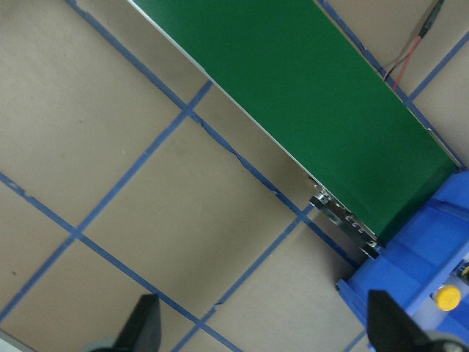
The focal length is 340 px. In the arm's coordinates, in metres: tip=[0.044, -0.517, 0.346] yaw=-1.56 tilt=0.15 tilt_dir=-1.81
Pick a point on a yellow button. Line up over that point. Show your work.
Yellow button: at (448, 295)
Where the gripper would land: (210, 181)
Offset right in the picture ≈ 0.315 m
Offset up in the picture ≈ -0.158 m
Picture right, in the arm's axes = (cos(yaw), sin(yaw)) = (cos(-1.56), sin(-1.56)) = (0.011, -1.000)
Picture up, in the arm's axes = (-sin(yaw), cos(yaw)) = (1.000, 0.011)
Move = offset right * picture right + offset up * picture up = 0.315 * (0.011, -1.000) + (-0.158) * (1.000, 0.011) = (-0.155, -0.317) m
New position = tip + move = (0.044, -0.517) + (-0.155, -0.317) = (-0.111, -0.834) m
Distance to move = sqrt((-0.155)^2 + (-0.317)^2) = 0.353 m
Lined up before the move (within 0.02 m)? 0.353 >= 0.02, so no
